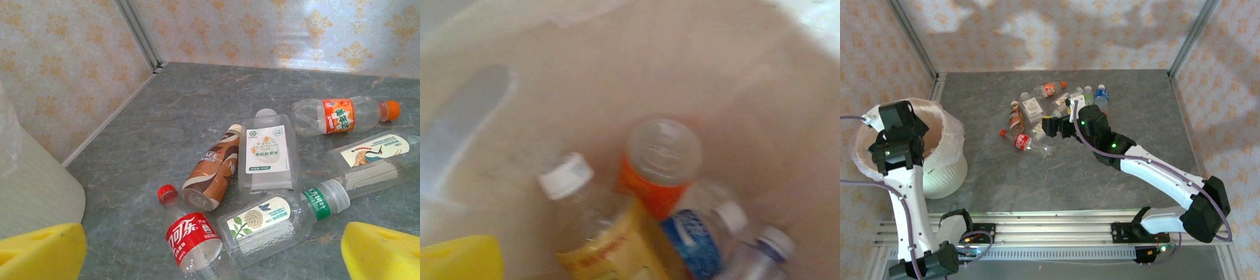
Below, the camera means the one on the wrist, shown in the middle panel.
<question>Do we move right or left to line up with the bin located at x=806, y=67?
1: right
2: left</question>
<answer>1</answer>
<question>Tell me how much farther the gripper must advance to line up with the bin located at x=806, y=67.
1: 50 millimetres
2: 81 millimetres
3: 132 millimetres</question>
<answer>3</answer>
